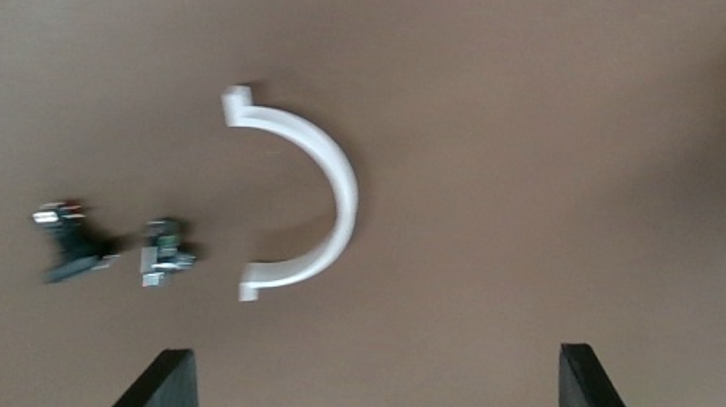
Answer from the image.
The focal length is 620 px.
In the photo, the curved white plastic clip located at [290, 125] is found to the left of the gripper.
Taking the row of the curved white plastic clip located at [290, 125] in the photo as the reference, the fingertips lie below it.
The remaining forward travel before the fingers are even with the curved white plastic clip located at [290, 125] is 31.9 centimeters.
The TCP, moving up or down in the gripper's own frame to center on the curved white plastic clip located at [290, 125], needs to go 3.7 centimeters up.
